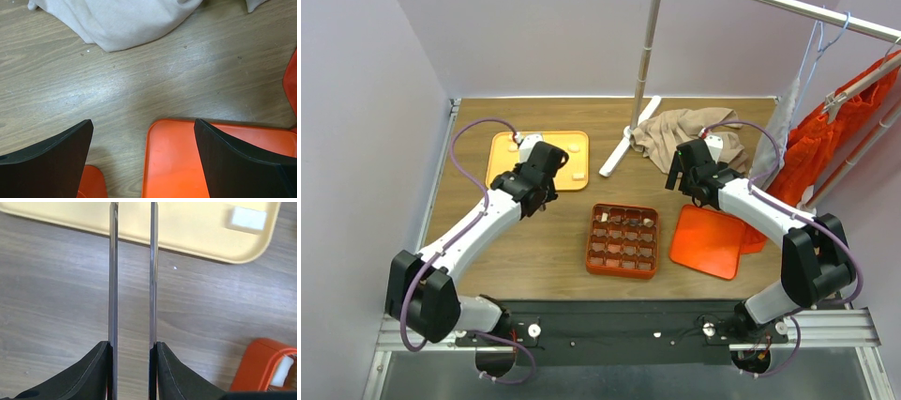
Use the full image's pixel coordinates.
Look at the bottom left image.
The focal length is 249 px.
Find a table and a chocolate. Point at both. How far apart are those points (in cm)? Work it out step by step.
Table: pixel (33, 302), depth ~ 27.6 cm
Chocolate: pixel (247, 218), depth ~ 25.0 cm
Difference in the image plane ~ 24.3 cm
Depth difference = 27.6 - 25.0 = 2.6 cm
Straight-line distance = sqrt(difference in the image plane**2 + depth difference**2) = sqrt(24.3**2 + 2.6**2) = 24.4 cm
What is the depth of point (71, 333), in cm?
28.0
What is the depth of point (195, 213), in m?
0.26
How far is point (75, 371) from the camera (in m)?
0.10
